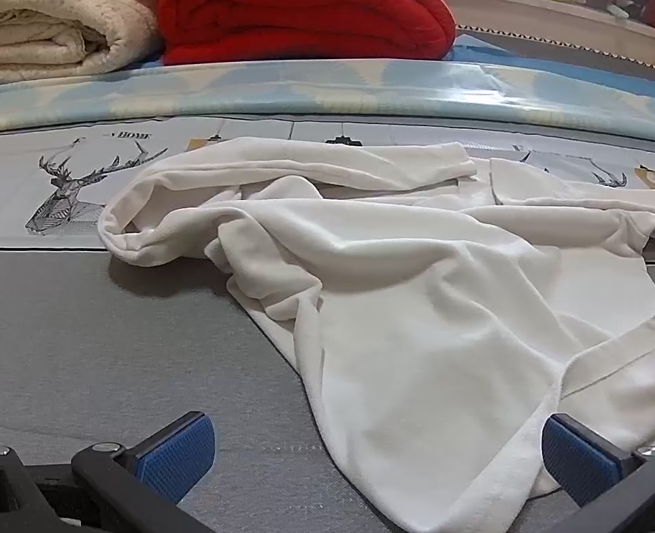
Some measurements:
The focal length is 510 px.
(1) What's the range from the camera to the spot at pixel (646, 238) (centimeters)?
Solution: Approximately 43.0 centimeters.
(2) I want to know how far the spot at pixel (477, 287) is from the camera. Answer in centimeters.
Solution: It's roughly 33.2 centimeters from the lens.
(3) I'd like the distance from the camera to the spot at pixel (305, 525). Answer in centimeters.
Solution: It's roughly 24.2 centimeters from the lens.
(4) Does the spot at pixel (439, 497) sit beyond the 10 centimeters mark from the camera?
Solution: Yes.
